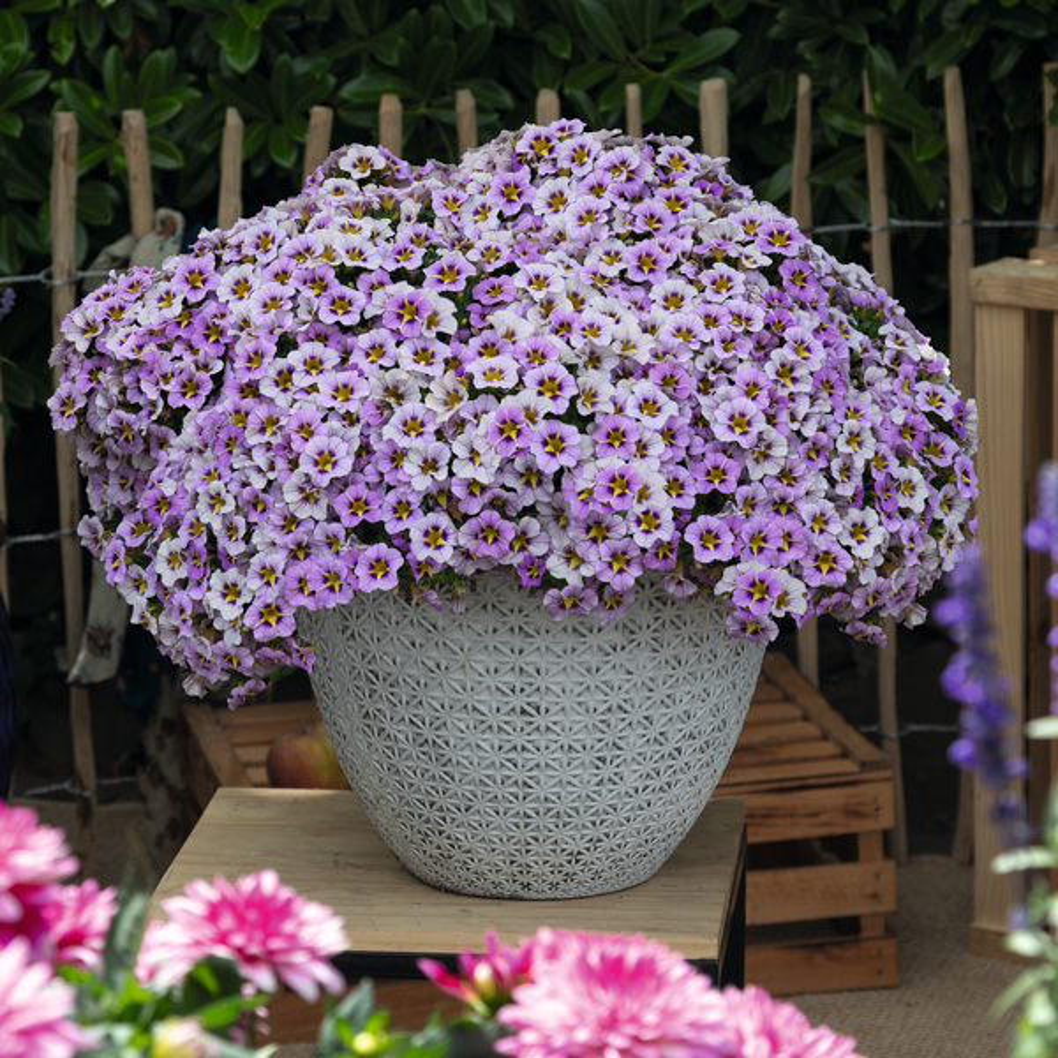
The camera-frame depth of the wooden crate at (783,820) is 2.59 m.
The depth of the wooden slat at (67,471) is 2.76 m.
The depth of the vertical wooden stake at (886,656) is 2.87 m.
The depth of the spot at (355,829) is 2.19 m.
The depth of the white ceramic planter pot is 1.99 m.
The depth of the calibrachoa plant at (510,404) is 1.91 m.
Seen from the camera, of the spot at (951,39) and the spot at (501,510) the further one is the spot at (951,39).
